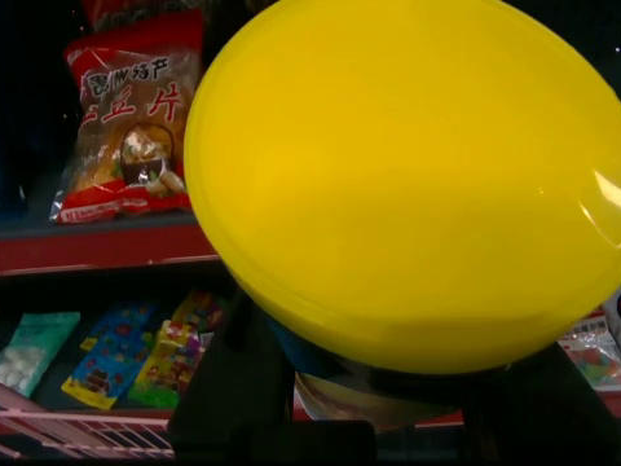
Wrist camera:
Comparing the point at <144, 385> with the point at <64, 209>, the nearer to the camera is the point at <64, 209>.
Depth-wise, of the point at <97, 119> and the point at <140, 378>, the nearer is the point at <97, 119>.
Depth-wise, of the point at <176, 190> and the point at <141, 322>, the nearer is the point at <176, 190>.
